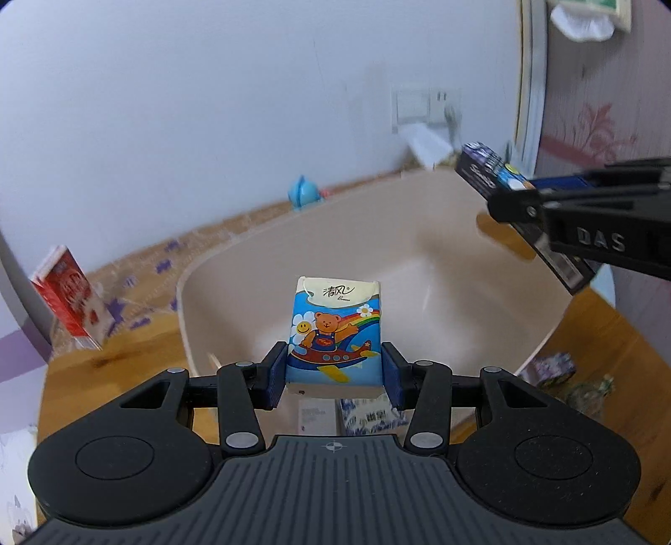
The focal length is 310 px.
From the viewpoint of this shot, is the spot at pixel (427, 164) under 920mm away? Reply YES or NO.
YES
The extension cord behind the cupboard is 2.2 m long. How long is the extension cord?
2.2 m
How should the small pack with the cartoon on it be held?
Grip it gently by its sides so the soft pack isn't crushed.
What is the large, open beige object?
A storage bin
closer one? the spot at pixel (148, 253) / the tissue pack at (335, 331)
the tissue pack at (335, 331)
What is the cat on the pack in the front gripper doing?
It's a bear rather than a cat, and it's riding in a little boat.
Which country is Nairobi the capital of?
Kenya
